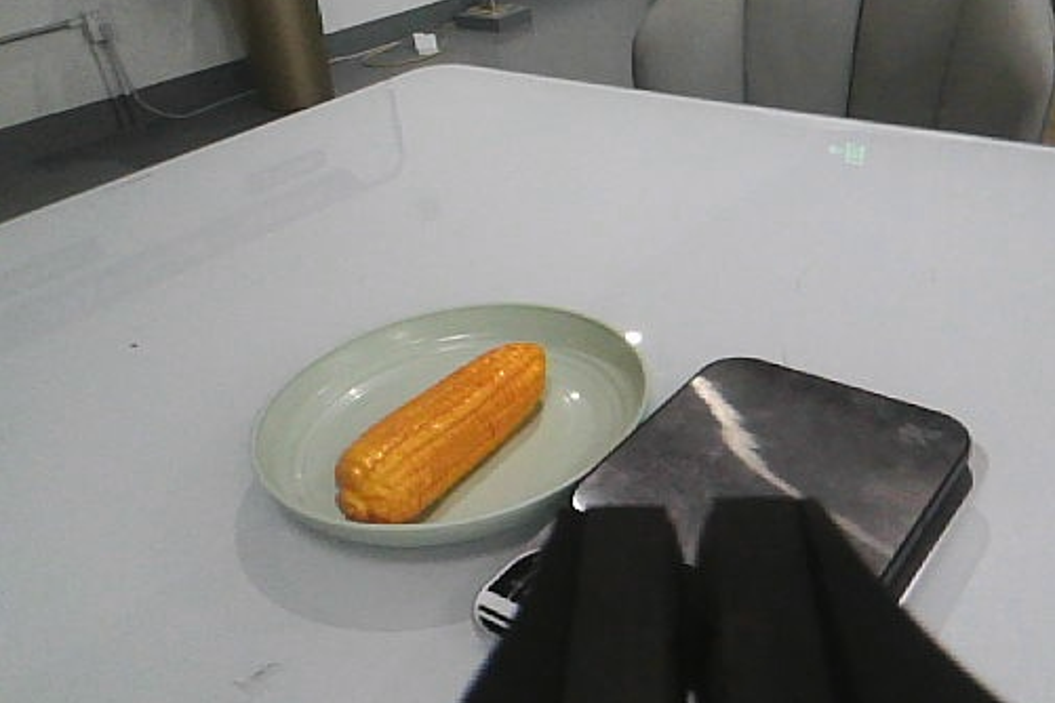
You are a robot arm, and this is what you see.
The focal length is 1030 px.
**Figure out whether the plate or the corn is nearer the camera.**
That would be the corn.

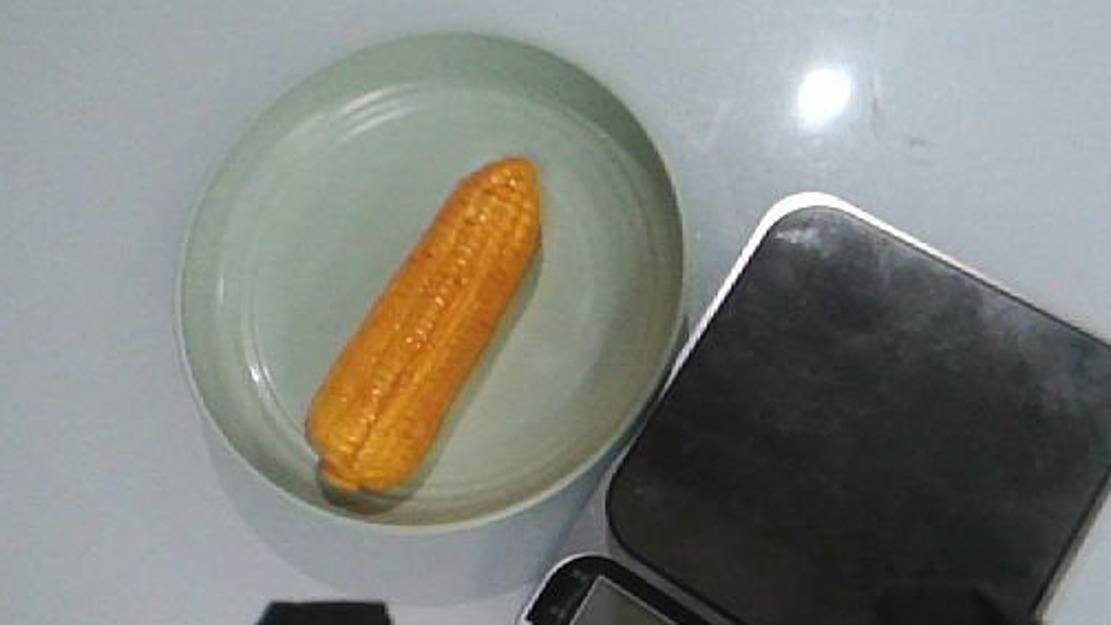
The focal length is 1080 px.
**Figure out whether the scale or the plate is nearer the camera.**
That would be the scale.

